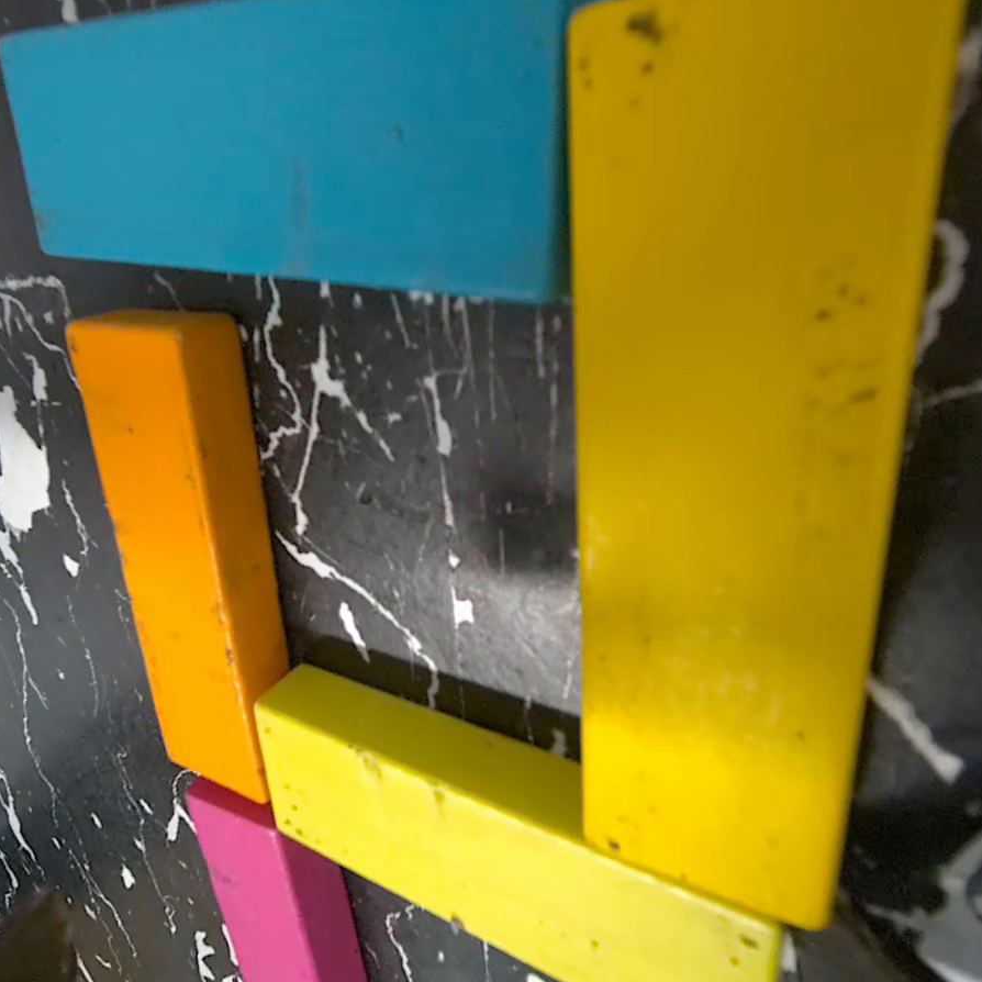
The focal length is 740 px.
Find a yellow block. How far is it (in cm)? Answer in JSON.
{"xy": [760, 89], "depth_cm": 5.9}
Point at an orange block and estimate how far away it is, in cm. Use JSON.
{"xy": [159, 364], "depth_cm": 11.6}
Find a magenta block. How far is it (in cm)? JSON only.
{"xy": [277, 885], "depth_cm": 15.3}
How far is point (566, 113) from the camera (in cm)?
7.0
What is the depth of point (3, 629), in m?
0.22
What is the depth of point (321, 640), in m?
0.14
